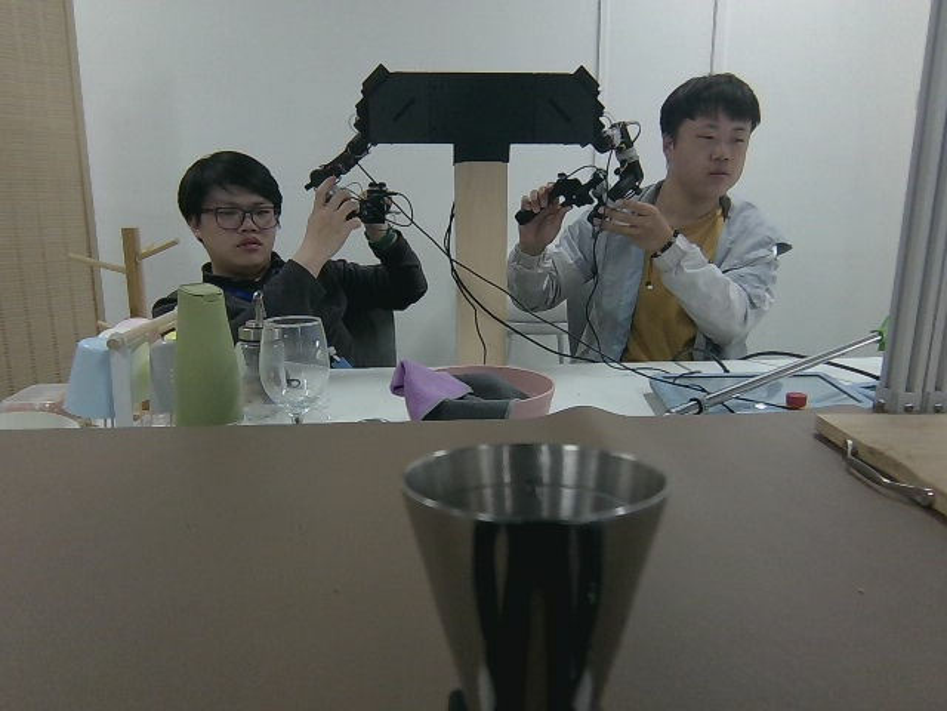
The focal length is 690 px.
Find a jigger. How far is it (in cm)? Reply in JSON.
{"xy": [534, 533], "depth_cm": 14.0}
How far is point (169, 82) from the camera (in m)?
2.36
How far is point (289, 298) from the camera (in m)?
1.28
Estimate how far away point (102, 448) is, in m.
0.62
